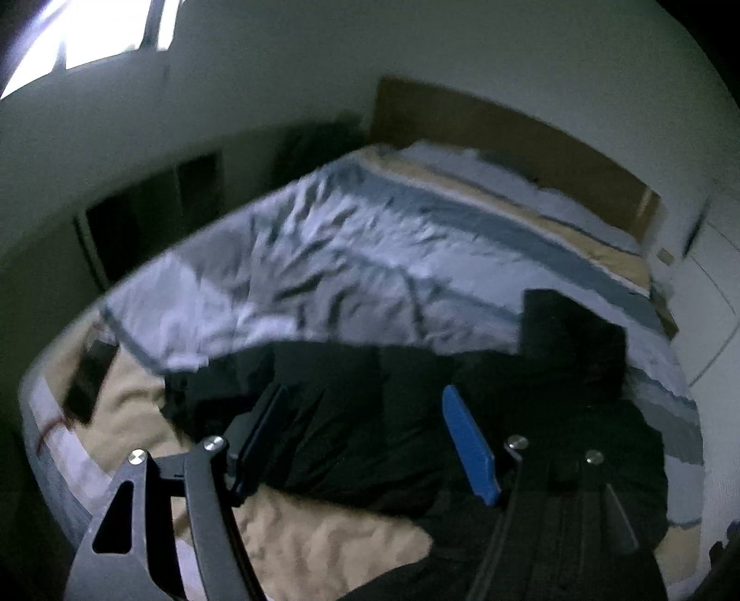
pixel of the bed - (323, 259)
